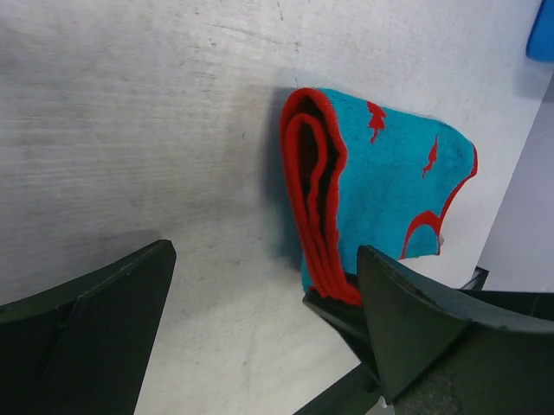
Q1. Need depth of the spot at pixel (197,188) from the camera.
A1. 6in

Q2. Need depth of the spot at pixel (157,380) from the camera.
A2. 8in

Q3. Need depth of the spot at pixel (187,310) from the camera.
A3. 7in

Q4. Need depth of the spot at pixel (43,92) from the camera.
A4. 4in

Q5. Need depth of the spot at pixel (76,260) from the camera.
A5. 5in

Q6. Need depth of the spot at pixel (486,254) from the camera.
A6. 27in

